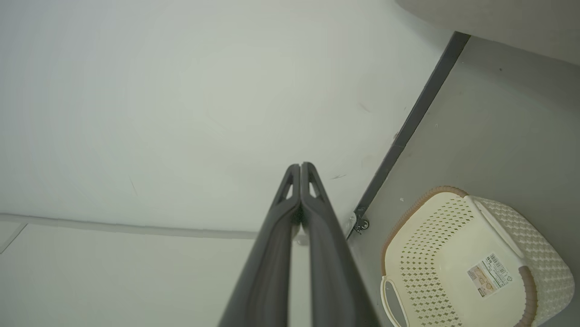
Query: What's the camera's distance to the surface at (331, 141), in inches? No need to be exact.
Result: about 26in
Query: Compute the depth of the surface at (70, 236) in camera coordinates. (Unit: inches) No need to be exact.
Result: about 29in
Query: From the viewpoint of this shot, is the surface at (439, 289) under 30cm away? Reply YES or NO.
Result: NO
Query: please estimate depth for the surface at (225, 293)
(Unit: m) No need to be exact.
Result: about 0.71m
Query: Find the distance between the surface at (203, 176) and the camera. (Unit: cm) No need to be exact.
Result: about 70cm
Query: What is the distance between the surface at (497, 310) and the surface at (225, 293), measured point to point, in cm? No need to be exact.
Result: about 69cm
